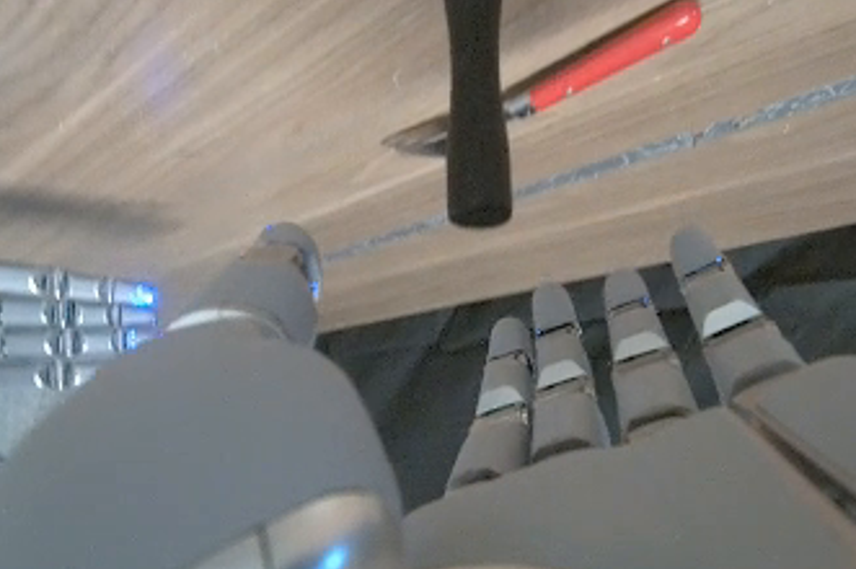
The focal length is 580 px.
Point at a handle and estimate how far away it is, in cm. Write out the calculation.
Location: (671, 24)
Endpoints: (528, 95), (699, 10)
Size in pixels = sqrt((699 - 528)**2 + (95 - 10)**2) = 191 px
Physical size ~ 8.7 cm
Distance from the camera = focal length * physical size / size in pixels = 580 * 8.7 / 191 = 26.4 cm
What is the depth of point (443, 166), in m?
0.400
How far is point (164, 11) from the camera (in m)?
0.250
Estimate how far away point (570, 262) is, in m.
0.630
